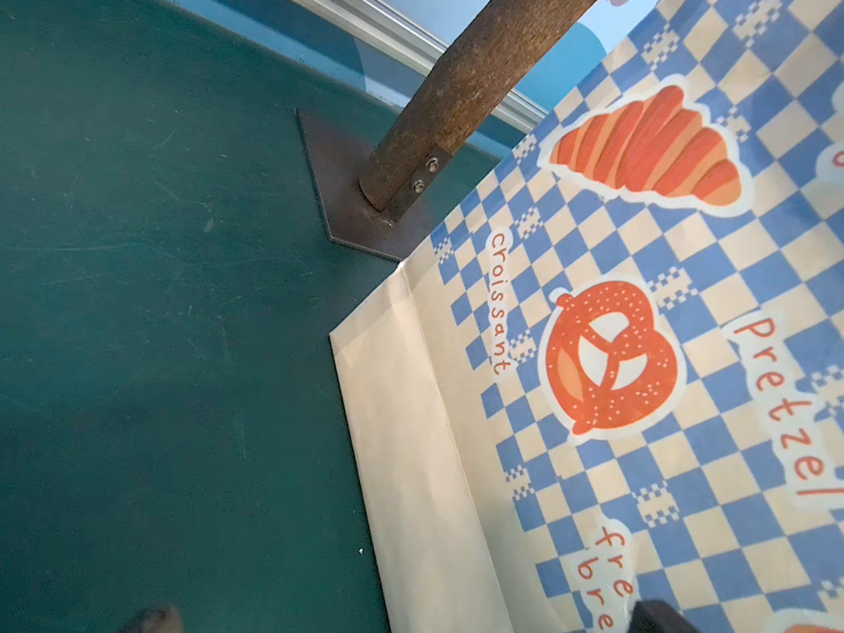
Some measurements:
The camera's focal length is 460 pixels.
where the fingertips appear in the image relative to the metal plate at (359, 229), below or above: Below.
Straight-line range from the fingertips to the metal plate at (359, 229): 30.5 centimetres.
